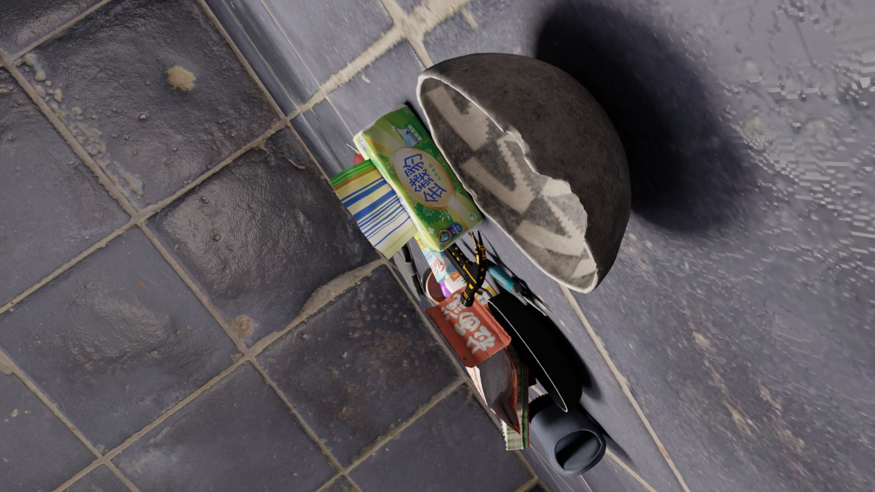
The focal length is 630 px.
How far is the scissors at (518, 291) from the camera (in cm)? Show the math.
Edge pixels: (487, 265), (549, 313)
Actual span across the view: about 11.3 cm
Span in the image = sqrt((549 - 487)^2 + (313 - 265)^2) = 78 px
Distance = focal length * actual span / span in the image = 630 * 11.3 / 78 = 91.3 cm
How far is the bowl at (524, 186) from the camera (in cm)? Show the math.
Edge pixels: (439, 62), (597, 286)
Actual span across the view: about 18.2 cm
Span in the image = sqrt((597 - 439)^2 + (286 - 62)^2) = 274 px
Distance = focal length * actual span / span in the image = 630 * 18.2 / 274 = 41.8 cm
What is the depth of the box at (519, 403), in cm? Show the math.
Edge pixels: (511, 346), (510, 450)
Actual span across the view: about 19.0 cm
Span in the image = sqrt((511 - 510)^2 + (450 - 346)^2) = 104 px
Distance = focal length * actual span / span in the image = 630 * 19.0 / 104 = 115.1 cm
